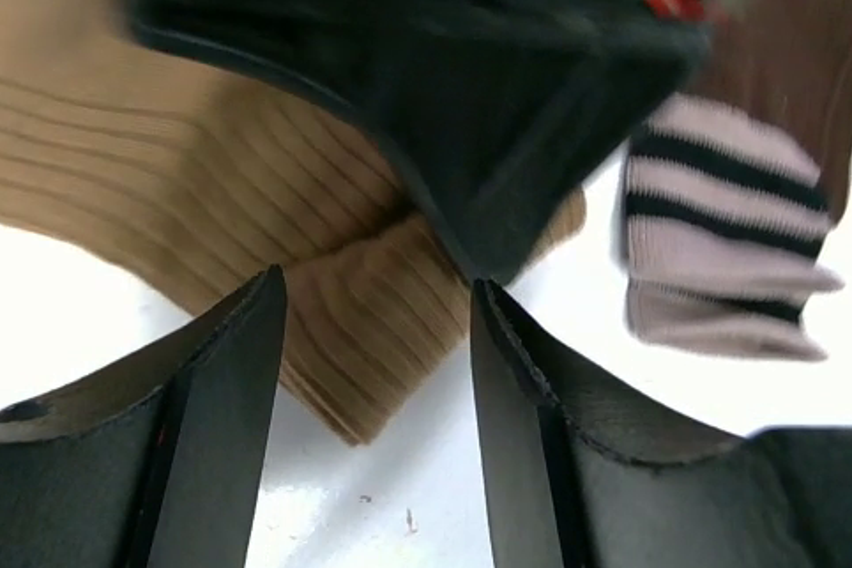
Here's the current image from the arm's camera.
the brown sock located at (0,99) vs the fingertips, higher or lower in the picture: higher
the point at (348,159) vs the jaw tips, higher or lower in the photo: higher
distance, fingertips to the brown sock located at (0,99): 0.10 m
